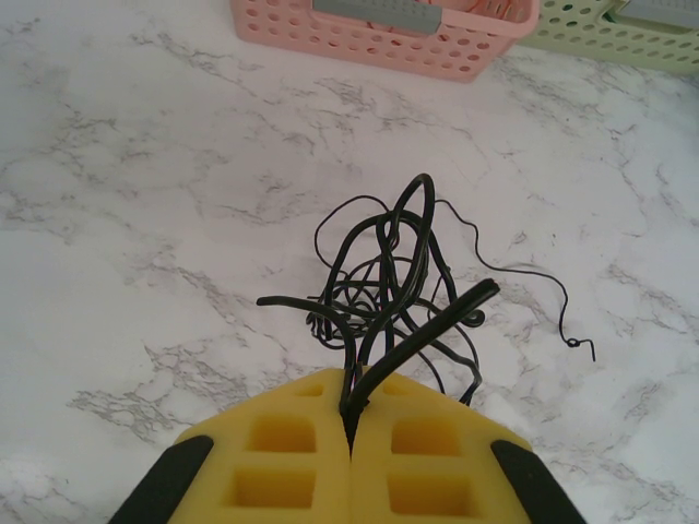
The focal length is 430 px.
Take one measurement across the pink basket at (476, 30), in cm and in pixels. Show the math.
Actual span ≈ 19.4 cm
Edges: (249, 40), (516, 40)
Apparent span = 516 − 249 = 267 px
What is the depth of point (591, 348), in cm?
33.6
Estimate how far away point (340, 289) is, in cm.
30.5
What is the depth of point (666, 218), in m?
0.36
